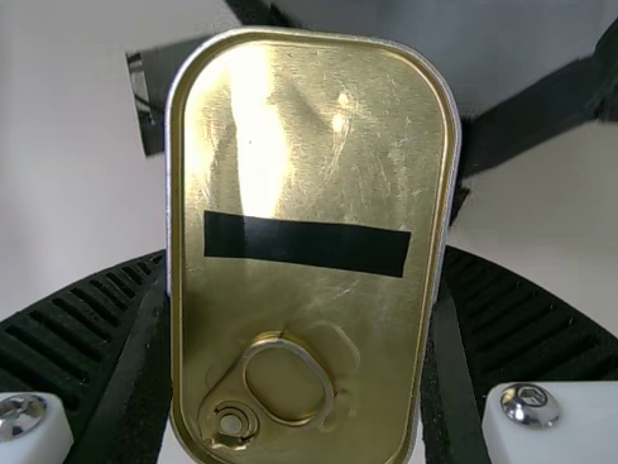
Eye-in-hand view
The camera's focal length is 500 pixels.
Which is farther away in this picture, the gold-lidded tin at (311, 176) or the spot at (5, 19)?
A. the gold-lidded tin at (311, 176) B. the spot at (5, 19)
B. the spot at (5, 19)

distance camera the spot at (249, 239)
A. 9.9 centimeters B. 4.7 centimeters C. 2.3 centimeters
A. 9.9 centimeters

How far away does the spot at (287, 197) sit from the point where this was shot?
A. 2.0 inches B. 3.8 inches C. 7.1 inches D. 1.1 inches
B. 3.8 inches

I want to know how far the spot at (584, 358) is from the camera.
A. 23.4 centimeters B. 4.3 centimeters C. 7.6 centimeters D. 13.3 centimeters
C. 7.6 centimeters

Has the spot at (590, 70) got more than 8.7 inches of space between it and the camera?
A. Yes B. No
B. No

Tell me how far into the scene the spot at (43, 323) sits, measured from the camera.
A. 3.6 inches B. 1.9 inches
A. 3.6 inches

